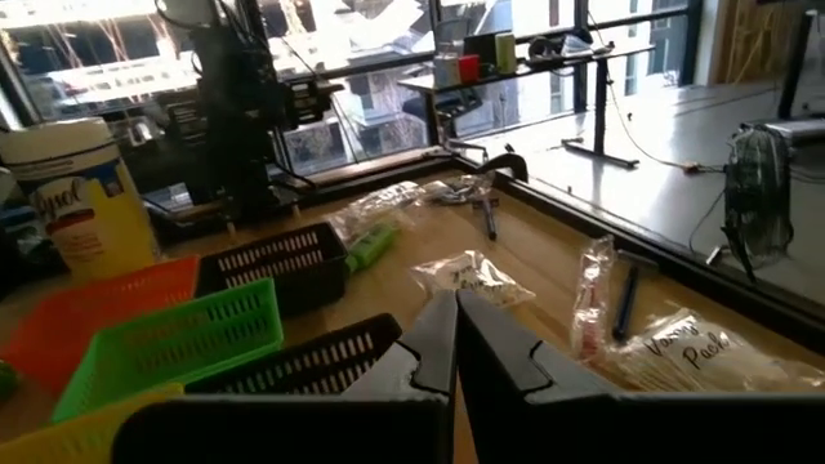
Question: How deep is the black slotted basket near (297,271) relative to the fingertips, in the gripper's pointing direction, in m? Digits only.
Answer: 0.278

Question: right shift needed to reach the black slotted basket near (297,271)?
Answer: No.

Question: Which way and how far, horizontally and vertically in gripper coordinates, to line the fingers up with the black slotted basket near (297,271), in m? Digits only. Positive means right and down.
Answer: [-0.134, 0.126]

